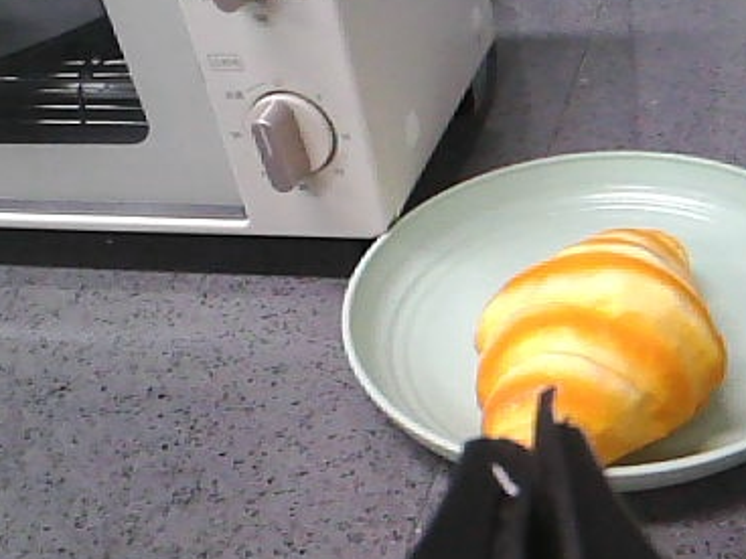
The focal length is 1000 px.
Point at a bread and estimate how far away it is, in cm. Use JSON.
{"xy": [607, 323], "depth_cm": 30.2}
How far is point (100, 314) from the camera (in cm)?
43.7
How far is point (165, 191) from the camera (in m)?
0.429
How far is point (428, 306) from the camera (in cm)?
40.8
